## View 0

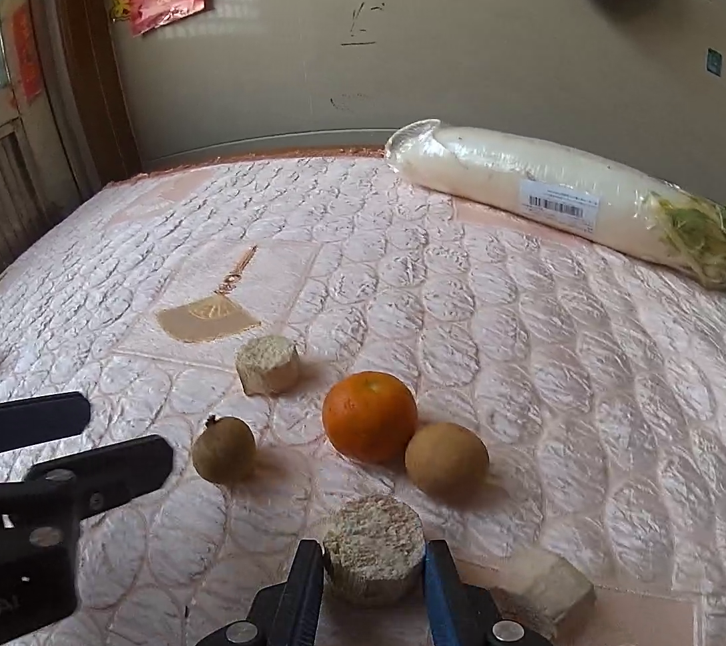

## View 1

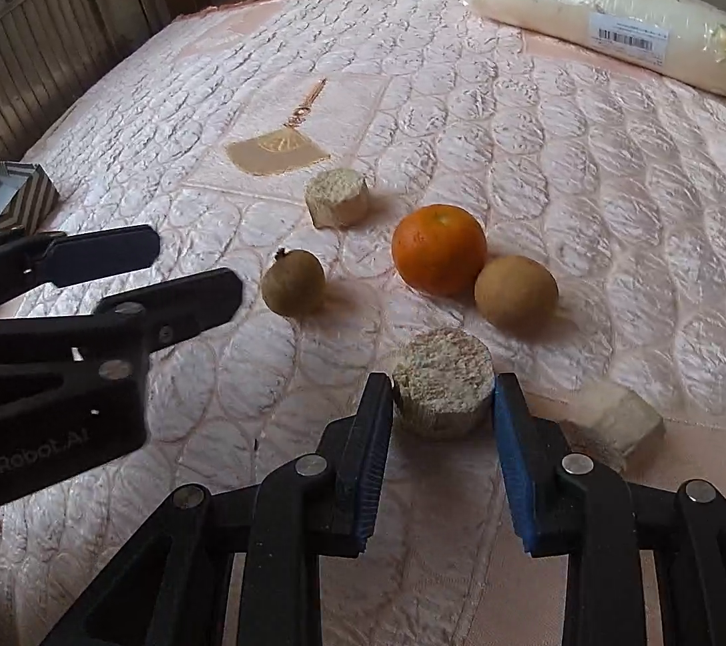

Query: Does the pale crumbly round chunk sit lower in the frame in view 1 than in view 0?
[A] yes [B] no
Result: B
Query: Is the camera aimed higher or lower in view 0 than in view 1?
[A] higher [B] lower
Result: A
